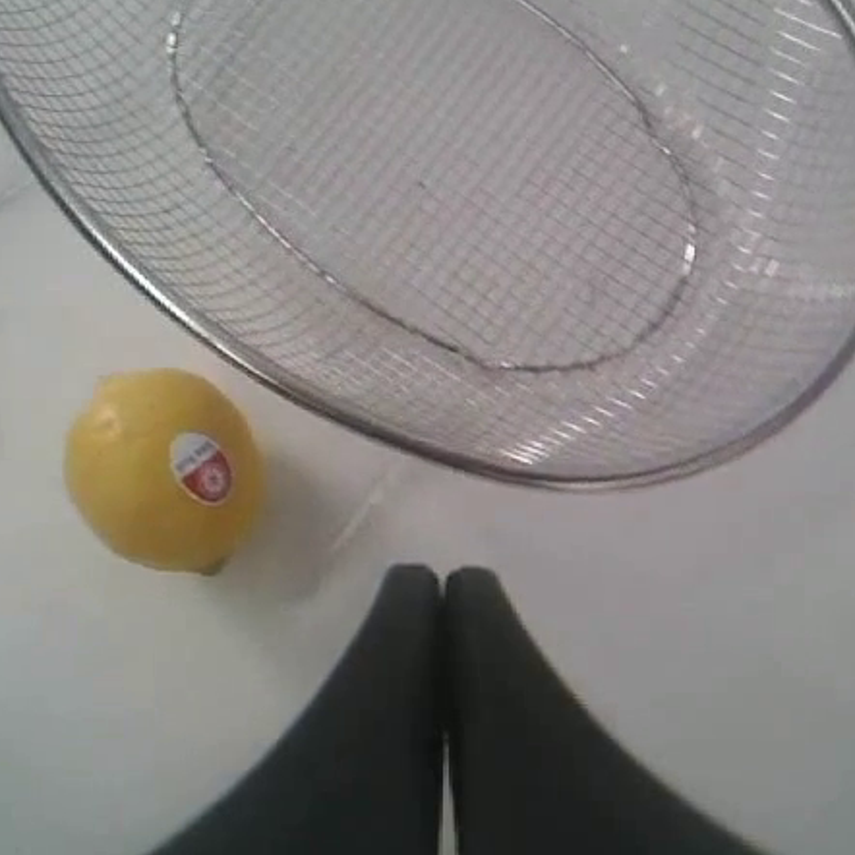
Q1. Would the gripper's fingertips be past the lemon after a 98 millimeters push forward?
A1. no

Q2. Based on the image, should the gripper go left or right to retreat from the lemon?
A2. right

